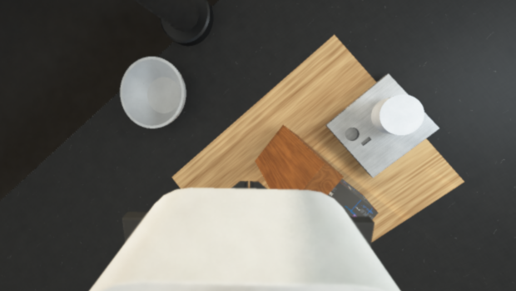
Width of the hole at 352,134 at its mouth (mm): 20 mm
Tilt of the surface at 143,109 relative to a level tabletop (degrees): 50 deg
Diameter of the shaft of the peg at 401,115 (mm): 53 mm
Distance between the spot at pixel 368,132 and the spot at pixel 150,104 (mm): 371 mm
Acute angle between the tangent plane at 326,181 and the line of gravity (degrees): 60 deg
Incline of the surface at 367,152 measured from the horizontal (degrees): 0 deg
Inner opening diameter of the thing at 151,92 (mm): 108 mm
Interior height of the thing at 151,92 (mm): 37 mm
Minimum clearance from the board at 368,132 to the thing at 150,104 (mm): 229 mm
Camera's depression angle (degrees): 79 deg
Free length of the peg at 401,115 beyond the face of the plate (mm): 41 mm
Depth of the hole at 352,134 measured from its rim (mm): 13 mm
